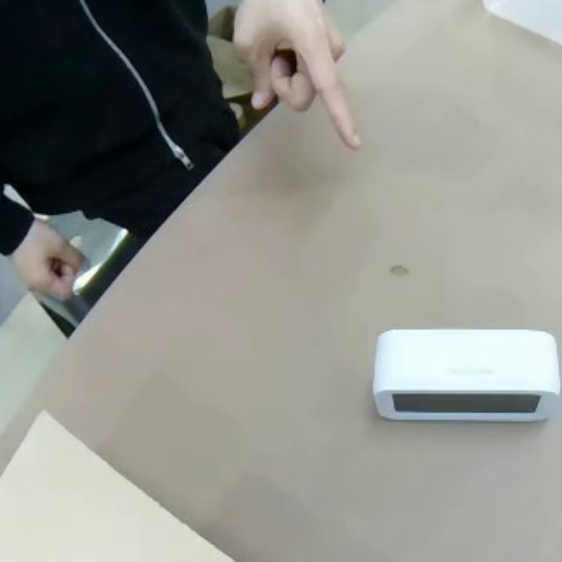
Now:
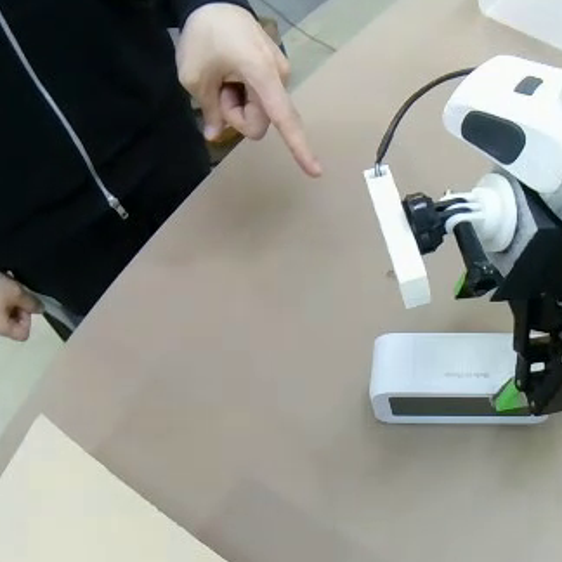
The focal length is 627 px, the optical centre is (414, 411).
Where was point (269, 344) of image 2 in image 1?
[272, 340]
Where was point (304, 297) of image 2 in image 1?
[307, 294]
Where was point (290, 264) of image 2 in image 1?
[293, 261]
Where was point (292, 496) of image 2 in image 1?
[295, 493]
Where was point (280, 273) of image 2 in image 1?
[283, 269]
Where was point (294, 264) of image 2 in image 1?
[297, 261]
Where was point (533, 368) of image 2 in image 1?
moved
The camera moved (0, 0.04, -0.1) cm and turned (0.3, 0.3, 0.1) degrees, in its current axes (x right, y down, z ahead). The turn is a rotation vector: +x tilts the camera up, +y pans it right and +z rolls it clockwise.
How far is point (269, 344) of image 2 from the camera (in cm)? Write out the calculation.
In image 1: (272, 340)
Lens distortion: small
Corrected for the turn = (272, 340) rotated by (-0.3, -0.3, -0.1) degrees = (269, 343)
Disparity in y = 343 - 344 = -1 px, too small to triangulate
Depth ~ 53.5 cm
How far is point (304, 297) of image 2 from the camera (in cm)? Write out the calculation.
In image 1: (307, 294)
Lens distortion: small
Corrected for the turn = (307, 294) rotated by (-0.3, -0.3, -0.1) degrees = (304, 297)
Disparity in x = 304 - 304 = 0 px, too small to triangulate
Depth ~ 54.9 cm
